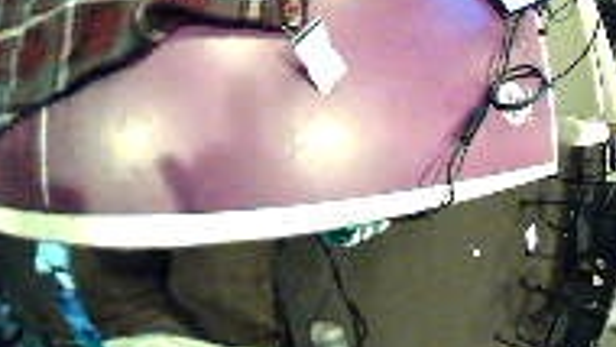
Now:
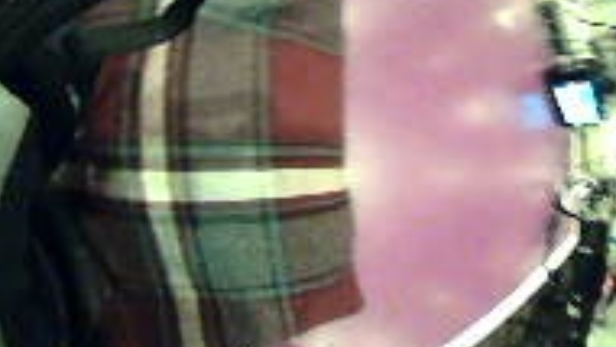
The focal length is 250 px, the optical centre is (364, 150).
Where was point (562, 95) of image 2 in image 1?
out of view
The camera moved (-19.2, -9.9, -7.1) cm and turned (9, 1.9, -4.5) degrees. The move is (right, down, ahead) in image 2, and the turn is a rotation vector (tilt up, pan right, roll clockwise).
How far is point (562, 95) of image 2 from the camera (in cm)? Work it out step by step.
Same point in image 1: out of view, so can't triangulate
Depth by eye ~ 39.4 cm
